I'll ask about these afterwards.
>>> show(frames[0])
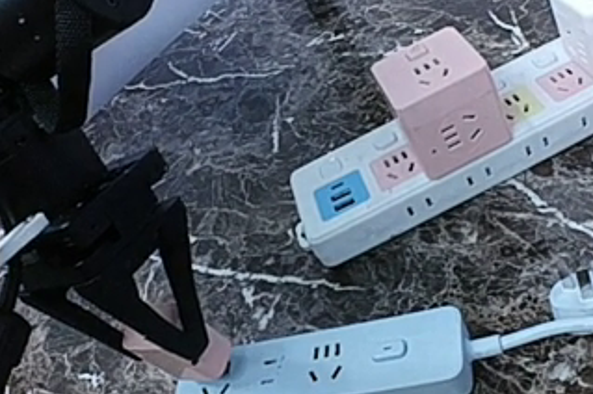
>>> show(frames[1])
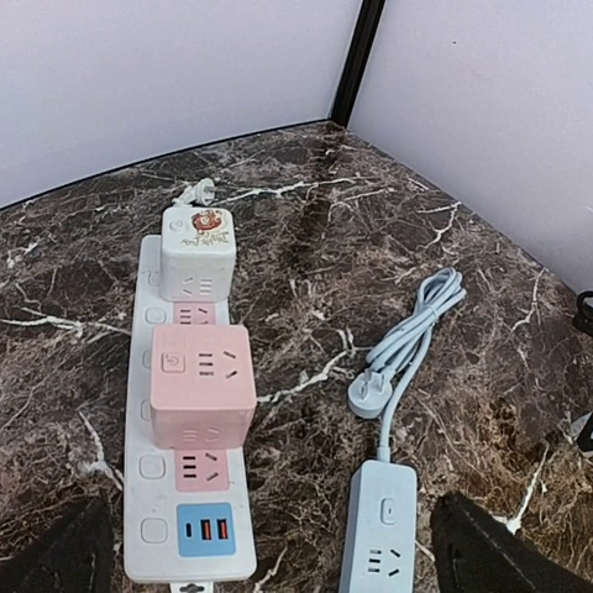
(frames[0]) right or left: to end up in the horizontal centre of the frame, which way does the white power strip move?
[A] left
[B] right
[A]
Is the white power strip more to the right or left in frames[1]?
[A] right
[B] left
[B]
